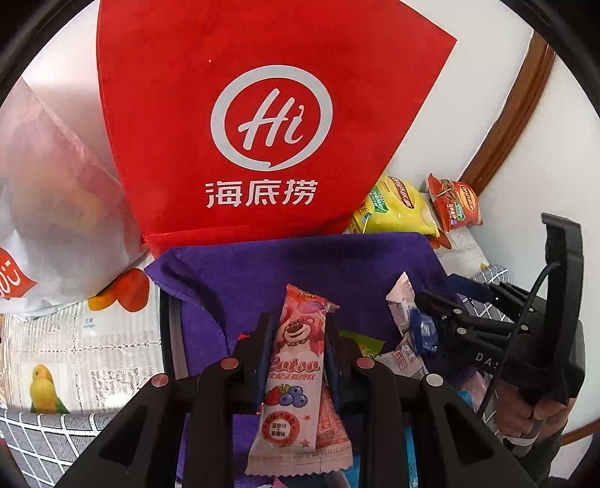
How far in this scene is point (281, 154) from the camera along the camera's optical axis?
0.518 ft

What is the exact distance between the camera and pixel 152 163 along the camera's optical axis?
0.413ft

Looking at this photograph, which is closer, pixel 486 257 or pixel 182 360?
pixel 182 360

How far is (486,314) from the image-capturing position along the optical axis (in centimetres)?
28.9

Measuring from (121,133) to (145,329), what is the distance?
0.562 ft

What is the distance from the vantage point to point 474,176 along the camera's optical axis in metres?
0.444

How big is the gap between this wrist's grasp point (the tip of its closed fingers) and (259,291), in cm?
10.2

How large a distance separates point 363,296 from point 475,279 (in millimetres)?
251

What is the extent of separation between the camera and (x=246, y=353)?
0.275ft

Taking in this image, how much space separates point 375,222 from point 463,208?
292mm

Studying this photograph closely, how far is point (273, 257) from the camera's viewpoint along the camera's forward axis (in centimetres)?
23.3

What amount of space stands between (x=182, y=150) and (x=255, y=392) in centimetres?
14.7

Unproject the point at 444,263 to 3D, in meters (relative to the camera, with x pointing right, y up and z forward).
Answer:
(0.249, -0.004, 0.330)

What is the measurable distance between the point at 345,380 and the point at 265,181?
154 mm

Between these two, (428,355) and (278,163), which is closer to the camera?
(278,163)

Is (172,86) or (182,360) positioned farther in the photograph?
(182,360)

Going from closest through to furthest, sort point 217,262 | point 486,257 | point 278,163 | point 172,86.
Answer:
point 172,86 < point 278,163 < point 217,262 < point 486,257

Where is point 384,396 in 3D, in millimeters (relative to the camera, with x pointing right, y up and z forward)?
(27, -42, 58)

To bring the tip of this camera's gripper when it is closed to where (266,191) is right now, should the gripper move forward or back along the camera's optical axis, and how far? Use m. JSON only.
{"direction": "forward", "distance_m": 0.055}

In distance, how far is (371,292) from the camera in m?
0.256

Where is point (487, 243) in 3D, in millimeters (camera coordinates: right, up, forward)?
(530, 49, 474)

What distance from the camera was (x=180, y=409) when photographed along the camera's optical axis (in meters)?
0.062

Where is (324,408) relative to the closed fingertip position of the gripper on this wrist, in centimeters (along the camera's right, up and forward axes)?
(1.2, -2.4, -5.2)

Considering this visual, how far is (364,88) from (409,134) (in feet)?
0.915

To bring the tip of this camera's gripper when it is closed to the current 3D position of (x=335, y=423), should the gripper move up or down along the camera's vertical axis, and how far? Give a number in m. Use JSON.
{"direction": "down", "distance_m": 0.029}

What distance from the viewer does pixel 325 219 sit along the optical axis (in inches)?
9.26

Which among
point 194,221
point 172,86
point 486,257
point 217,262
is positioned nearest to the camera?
point 172,86
